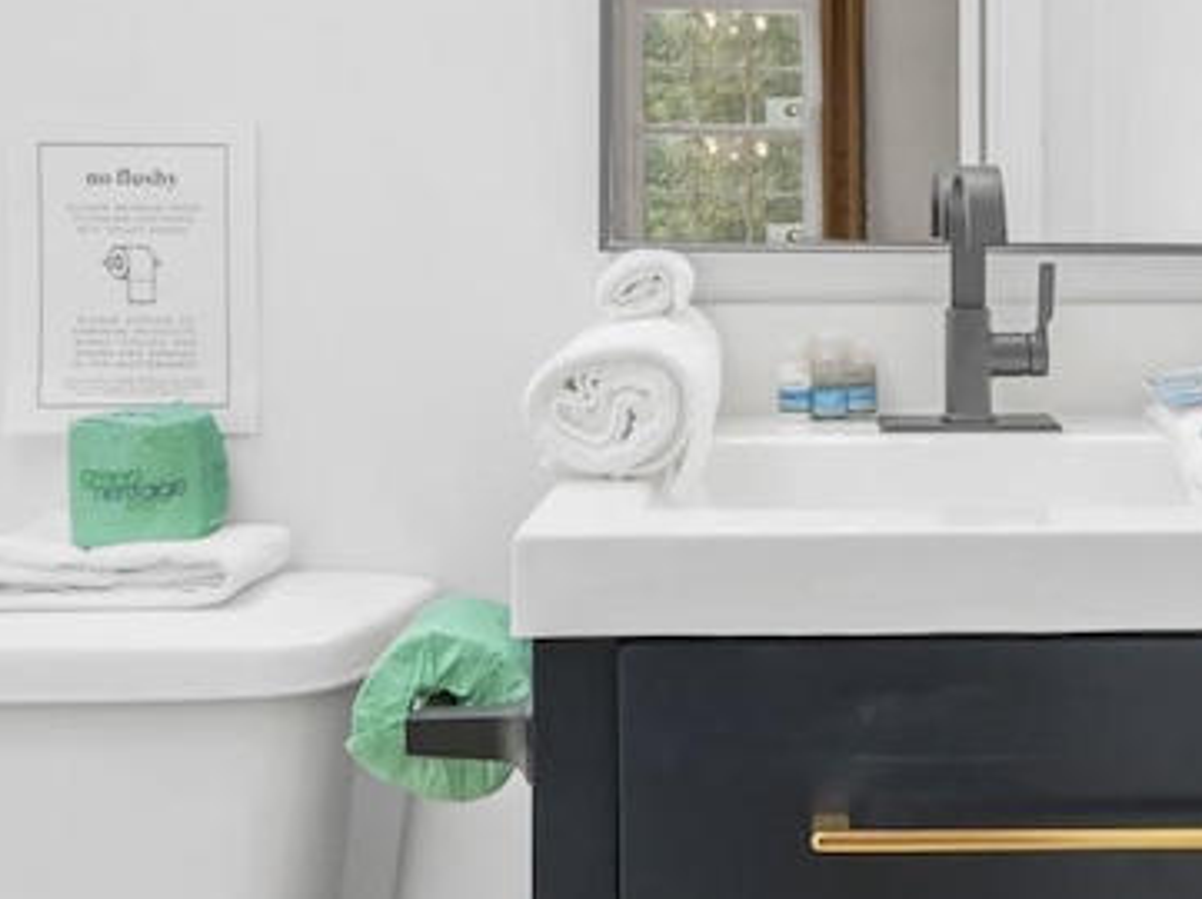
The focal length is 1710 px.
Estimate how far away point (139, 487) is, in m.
1.480
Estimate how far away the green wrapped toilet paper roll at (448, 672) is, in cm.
127.7
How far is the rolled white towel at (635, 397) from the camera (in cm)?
123.8
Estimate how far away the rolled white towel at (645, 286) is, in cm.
148.4
